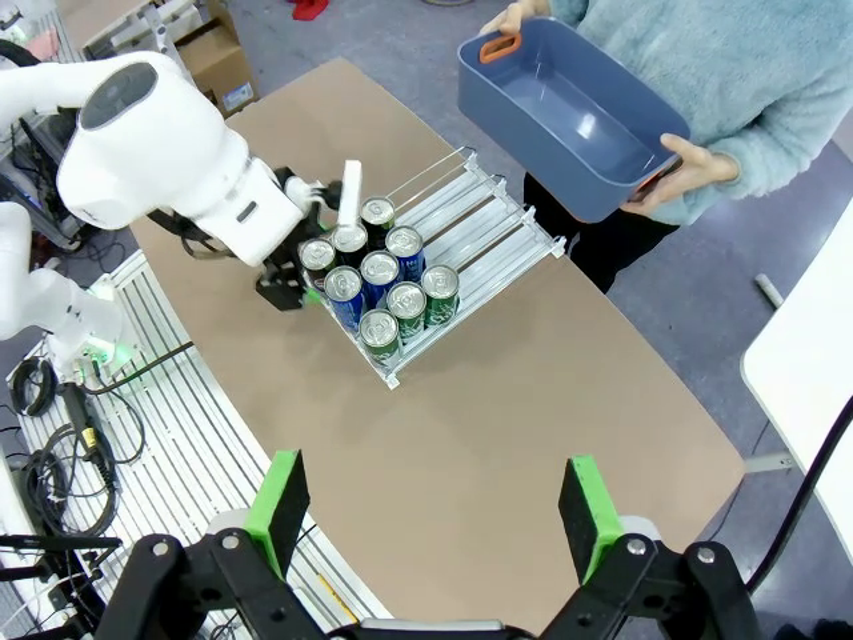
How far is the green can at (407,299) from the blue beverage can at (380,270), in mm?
Close to 56 mm.
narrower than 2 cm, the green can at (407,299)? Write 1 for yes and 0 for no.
0
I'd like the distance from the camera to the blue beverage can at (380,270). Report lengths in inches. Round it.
Maybe 25 in.
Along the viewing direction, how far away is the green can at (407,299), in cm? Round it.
The green can at (407,299) sits about 63 cm away.
